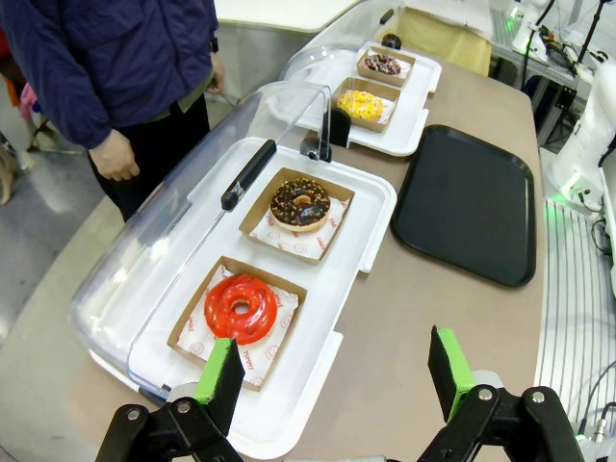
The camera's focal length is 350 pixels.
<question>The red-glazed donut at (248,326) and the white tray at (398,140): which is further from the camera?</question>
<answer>The white tray is further.</answer>
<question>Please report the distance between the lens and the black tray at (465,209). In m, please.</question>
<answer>Maybe 0.577 meters.</answer>
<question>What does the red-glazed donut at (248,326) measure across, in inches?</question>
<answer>About 3.6 inches across.</answer>
